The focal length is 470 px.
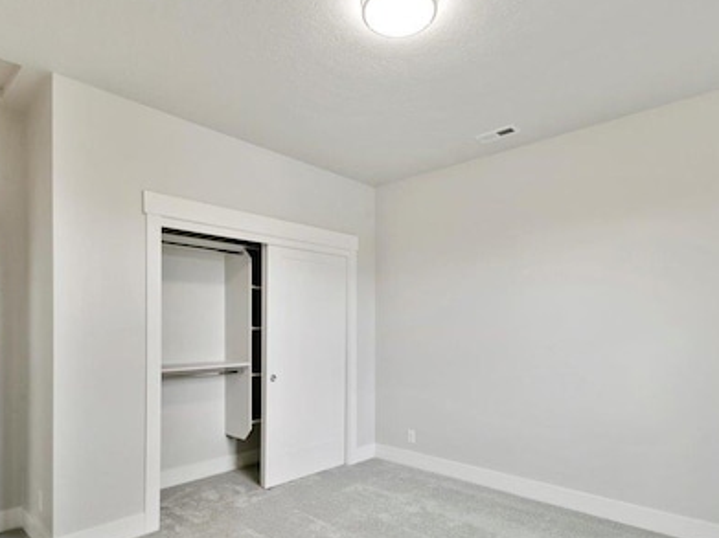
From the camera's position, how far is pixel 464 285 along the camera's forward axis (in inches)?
166

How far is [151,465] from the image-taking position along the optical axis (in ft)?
10.0

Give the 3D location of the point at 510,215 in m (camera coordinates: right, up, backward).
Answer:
(1.27, 0.43, -3.99)

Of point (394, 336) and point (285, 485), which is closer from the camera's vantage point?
point (285, 485)

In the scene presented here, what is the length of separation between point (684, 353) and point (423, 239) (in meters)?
2.32

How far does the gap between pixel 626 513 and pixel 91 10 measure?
4.34 meters

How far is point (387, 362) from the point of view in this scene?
4763 mm

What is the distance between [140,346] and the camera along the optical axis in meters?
3.09

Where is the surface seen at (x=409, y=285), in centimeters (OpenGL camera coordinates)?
(50, -19, -466)

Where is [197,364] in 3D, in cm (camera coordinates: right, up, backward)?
(-143, -87, -410)

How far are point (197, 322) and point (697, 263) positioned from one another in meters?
3.90

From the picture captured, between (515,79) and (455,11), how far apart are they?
2.61ft

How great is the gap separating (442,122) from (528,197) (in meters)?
0.99

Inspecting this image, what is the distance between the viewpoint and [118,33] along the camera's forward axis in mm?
2504

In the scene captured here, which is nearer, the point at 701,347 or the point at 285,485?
the point at 701,347

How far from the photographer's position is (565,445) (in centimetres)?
347

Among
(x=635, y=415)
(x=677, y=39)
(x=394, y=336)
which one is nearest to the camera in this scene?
(x=677, y=39)

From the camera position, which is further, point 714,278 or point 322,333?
point 322,333

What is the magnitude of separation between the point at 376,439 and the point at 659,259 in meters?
3.05

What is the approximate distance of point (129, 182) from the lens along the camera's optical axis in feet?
10.4

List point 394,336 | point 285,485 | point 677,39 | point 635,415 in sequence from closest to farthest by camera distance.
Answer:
point 677,39 < point 635,415 < point 285,485 < point 394,336

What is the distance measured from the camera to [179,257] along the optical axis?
4.21 meters

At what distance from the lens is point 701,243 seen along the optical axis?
3.03 meters
